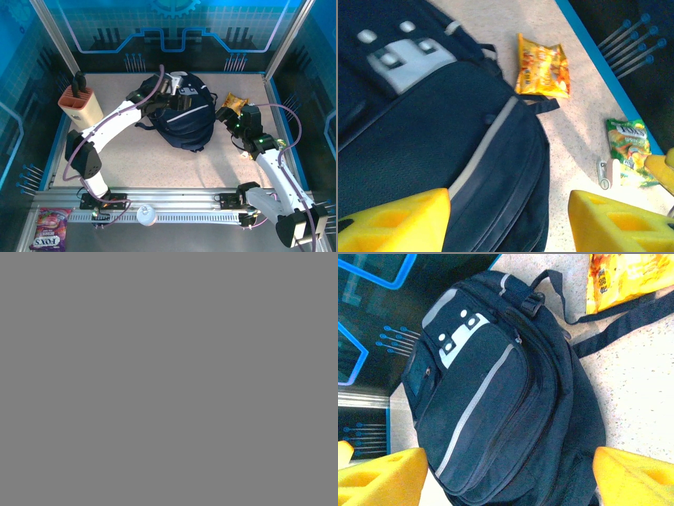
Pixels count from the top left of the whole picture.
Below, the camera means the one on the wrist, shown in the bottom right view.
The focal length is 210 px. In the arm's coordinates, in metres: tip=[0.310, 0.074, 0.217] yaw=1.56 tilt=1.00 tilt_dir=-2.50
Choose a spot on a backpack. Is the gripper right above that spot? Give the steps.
Backpack: pixel (495, 401)
Spot straight below the gripper: (632, 445)
Offset right in the picture ≈ -0.110 m
Offset up in the picture ≈ 0.053 m
Picture right, in the arm's axes = (cos(yaw), sin(yaw)) = (cos(1.56), sin(1.56)) = (0.011, 1.000)
Picture up, in the arm's axes = (-sin(yaw), cos(yaw)) = (-1.000, 0.011)
Move = offset right * picture right + offset up * picture up = -0.110 * (0.011, 1.000) + 0.053 * (-1.000, 0.011) = (-0.054, -0.109) m
Goal = tip + move = (0.310, 0.074) + (-0.054, -0.109) = (0.256, -0.035) m
Distance to move = sqrt((-0.054)^2 + (-0.109)^2) = 0.122 m
Lined up (within 0.02 m)? 0.122 >= 0.02, so no
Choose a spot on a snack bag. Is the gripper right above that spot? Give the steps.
Snack bag: pixel (627, 277)
Spot straight below the gripper: (632, 445)
Offset right in the picture ≈ 0.032 m (measured in the arm's xy plane; from this camera angle, the point appears left of the landing spot)
Offset up in the picture ≈ 0.195 m
Picture right, in the arm's axes = (cos(yaw), sin(yaw)) = (cos(1.56), sin(1.56)) = (0.011, 1.000)
Picture up, in the arm's axes = (-sin(yaw), cos(yaw)) = (-1.000, 0.011)
Move = offset right * picture right + offset up * picture up = 0.032 * (0.011, 1.000) + 0.195 * (-1.000, 0.011) = (-0.195, 0.034) m
Goal = tip + move = (0.310, 0.074) + (-0.195, 0.034) = (0.115, 0.108) m
Distance to move = sqrt((-0.195)^2 + 0.034^2) = 0.198 m
Lined up (within 0.02 m)? 0.198 >= 0.02, so no
